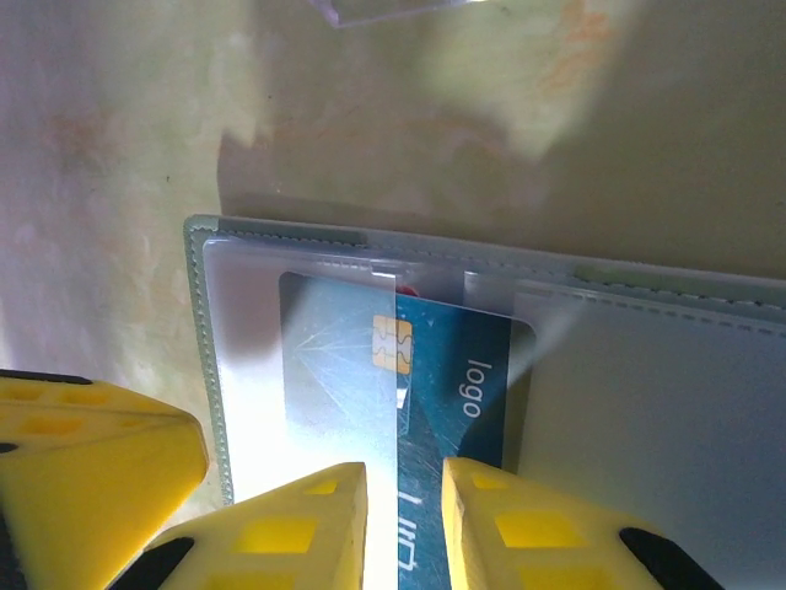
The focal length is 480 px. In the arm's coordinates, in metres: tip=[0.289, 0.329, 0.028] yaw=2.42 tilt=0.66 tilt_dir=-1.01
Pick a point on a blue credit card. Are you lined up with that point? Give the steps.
Blue credit card: pixel (455, 370)
Spot straight below the gripper: (420, 469)
Error right in the image ≈ 0.009 m
Error up in the image ≈ 0.024 m
Image right, in the arm's axes = (cos(yaw), sin(yaw)) = (cos(2.42), sin(2.42)) = (-0.751, 0.661)
Image up, in the arm's axes = (-sin(yaw), cos(yaw)) = (-0.661, -0.751)
Move = error right * image right + error up * image up = 0.009 * (-0.751, 0.661) + 0.024 * (-0.661, -0.751) = (-0.023, -0.012) m
Target = tip + move = (0.289, 0.329) + (-0.023, -0.012) = (0.266, 0.317) m
Distance to move = sqrt((-0.023)^2 + (-0.012)^2) = 0.026 m
Lined up (within 0.02 m)? 0.026 >= 0.02, so no
